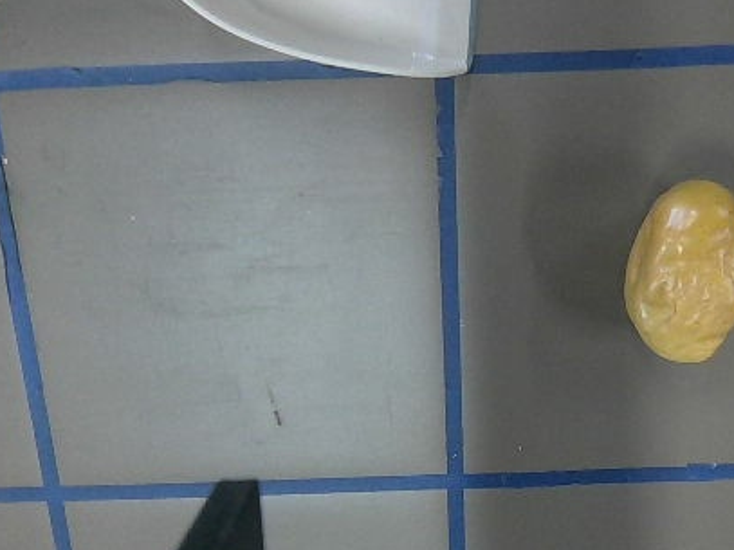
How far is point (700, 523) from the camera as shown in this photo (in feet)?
1.530

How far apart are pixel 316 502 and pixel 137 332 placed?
0.457 feet

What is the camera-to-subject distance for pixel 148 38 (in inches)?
17.65

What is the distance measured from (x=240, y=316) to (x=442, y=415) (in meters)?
0.126

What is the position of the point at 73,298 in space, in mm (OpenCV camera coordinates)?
(-159, 13, 472)

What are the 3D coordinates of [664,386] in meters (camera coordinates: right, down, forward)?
(0.168, 0.063, 0.456)

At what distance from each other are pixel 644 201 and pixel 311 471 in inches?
9.51

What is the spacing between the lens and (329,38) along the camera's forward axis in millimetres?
442

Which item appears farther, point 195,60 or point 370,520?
point 370,520

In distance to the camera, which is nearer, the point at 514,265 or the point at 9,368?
the point at 514,265

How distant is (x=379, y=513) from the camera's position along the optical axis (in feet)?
1.583

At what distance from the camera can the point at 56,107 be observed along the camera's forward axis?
45.7 centimetres

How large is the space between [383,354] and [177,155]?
0.502ft

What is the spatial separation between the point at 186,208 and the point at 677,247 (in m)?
0.258

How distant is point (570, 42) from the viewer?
0.430m

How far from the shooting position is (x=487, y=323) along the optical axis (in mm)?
458

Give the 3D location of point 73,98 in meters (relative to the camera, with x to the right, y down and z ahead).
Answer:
(-0.152, -0.092, 0.455)

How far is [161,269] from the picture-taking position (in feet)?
1.531

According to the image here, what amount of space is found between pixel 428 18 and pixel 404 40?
0.016 meters

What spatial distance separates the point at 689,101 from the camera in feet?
1.413
